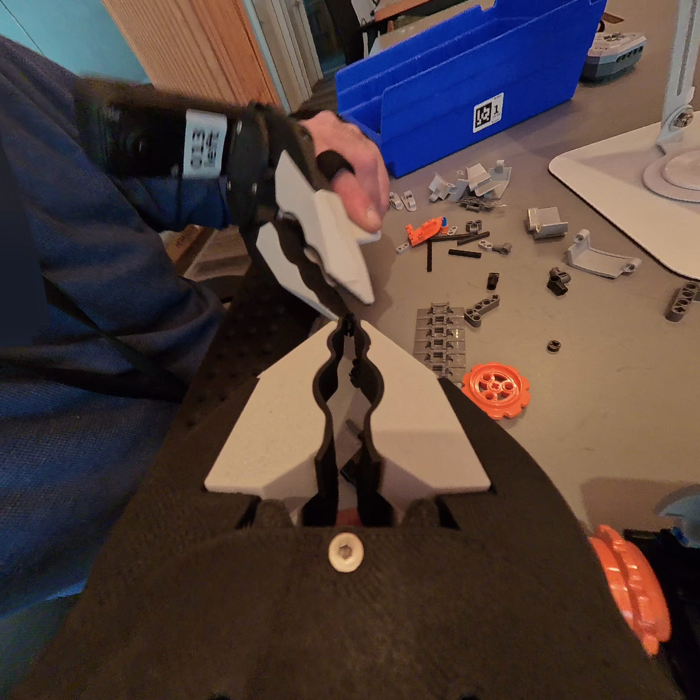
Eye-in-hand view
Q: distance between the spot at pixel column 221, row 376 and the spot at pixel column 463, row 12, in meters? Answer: 0.657
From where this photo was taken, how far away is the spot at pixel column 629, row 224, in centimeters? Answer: 24.5
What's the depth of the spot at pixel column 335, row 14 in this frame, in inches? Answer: 62.0
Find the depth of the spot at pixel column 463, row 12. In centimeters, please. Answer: 46.1
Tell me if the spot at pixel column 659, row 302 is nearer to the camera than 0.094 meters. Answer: no
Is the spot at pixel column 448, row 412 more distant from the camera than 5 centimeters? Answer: yes
